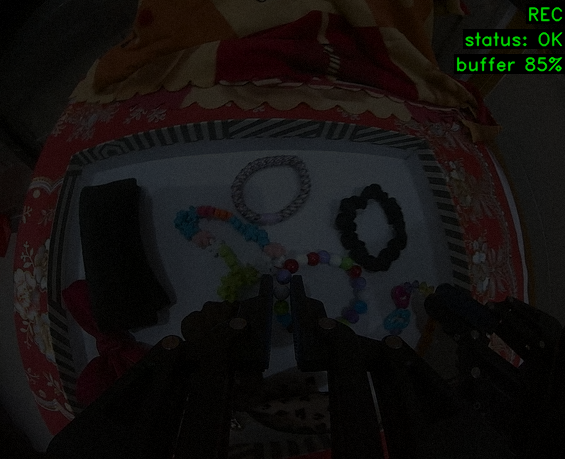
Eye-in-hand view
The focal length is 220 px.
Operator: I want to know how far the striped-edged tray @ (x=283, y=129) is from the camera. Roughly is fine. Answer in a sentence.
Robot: The depth of the striped-edged tray @ (x=283, y=129) is 0.15 m.
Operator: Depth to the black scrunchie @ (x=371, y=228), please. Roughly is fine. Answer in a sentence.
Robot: The range from the camera to the black scrunchie @ (x=371, y=228) is 0.16 m.
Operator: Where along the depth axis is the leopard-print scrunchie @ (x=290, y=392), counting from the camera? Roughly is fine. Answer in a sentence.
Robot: Measured from the camera, the leopard-print scrunchie @ (x=290, y=392) is 0.11 m away.
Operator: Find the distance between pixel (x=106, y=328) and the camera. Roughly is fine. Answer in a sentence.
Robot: The camera sees pixel (x=106, y=328) at a depth of 0.09 m.
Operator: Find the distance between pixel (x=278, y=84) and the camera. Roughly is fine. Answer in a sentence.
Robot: The camera sees pixel (x=278, y=84) at a depth of 0.20 m.
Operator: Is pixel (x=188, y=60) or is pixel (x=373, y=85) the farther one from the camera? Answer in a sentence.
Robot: Measured from the camera, the farther of pixel (x=188, y=60) and pixel (x=373, y=85) is pixel (x=373, y=85).
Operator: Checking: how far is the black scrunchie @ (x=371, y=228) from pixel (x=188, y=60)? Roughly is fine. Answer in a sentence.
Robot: In the real scene, the black scrunchie @ (x=371, y=228) and pixel (x=188, y=60) are separated by 0.26 m, point to point.
